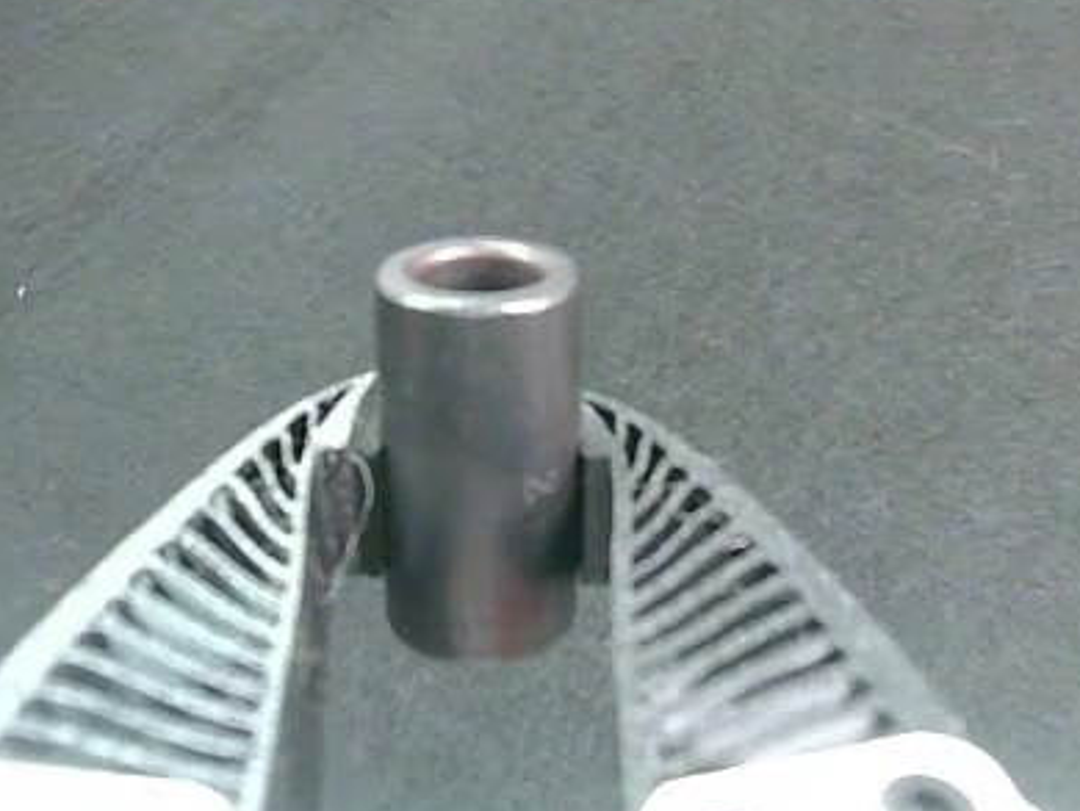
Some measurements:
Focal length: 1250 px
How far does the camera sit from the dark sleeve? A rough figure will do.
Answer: Approx. 5 inches
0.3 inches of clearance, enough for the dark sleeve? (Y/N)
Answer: N
